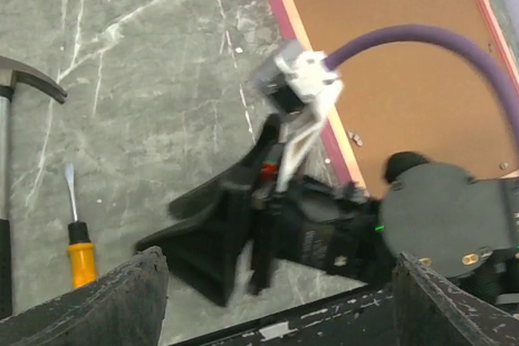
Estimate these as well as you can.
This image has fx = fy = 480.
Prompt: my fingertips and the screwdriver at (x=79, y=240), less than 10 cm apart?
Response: no

